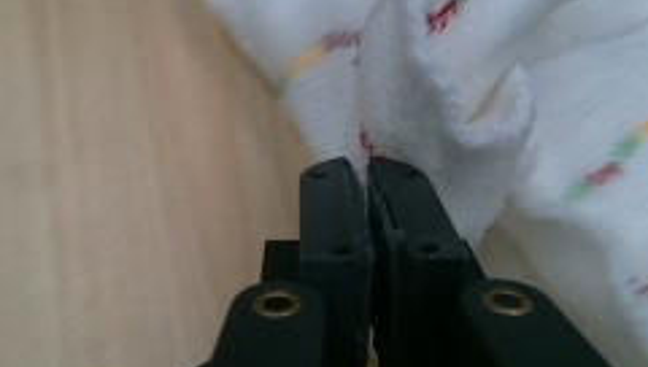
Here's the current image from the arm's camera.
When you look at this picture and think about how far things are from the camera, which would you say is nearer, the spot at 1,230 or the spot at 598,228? the spot at 598,228
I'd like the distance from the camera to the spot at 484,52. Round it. 0.11 metres
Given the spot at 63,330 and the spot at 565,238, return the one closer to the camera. the spot at 565,238
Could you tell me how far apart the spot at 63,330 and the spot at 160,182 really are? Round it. 0.04 metres
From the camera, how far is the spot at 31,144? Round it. 0.15 metres
